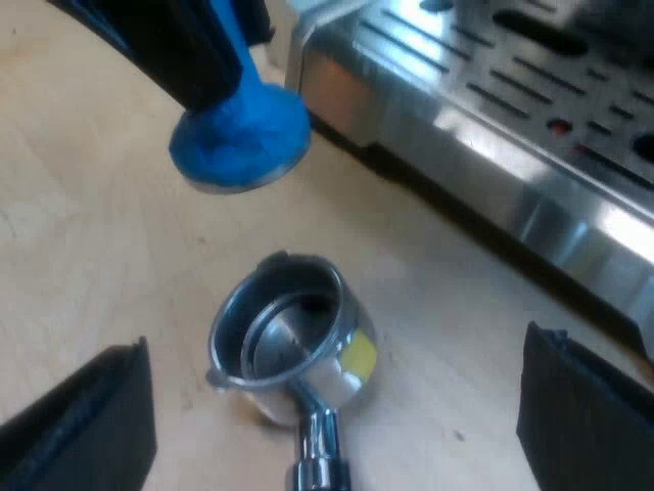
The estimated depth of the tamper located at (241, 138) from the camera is 8 in.
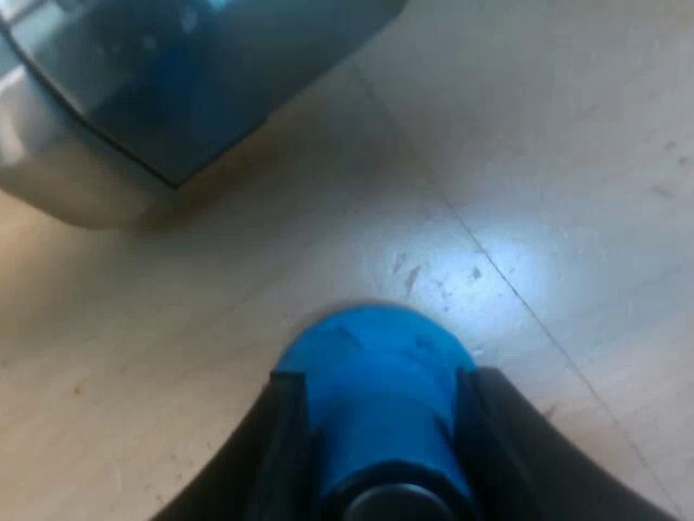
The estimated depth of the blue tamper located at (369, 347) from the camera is 5 in.
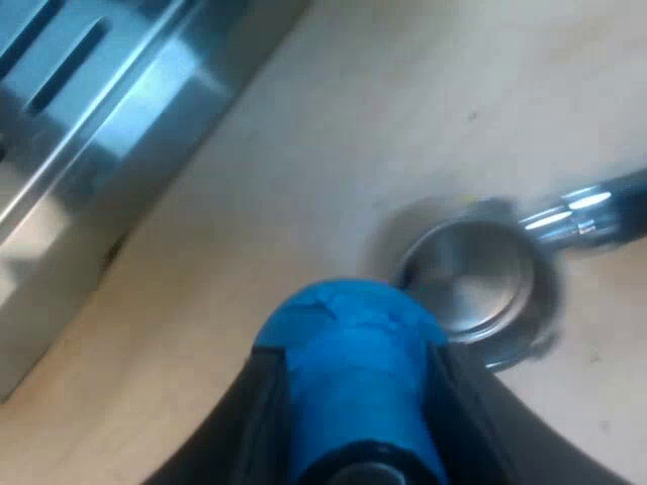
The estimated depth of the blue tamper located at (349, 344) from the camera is 5 in.
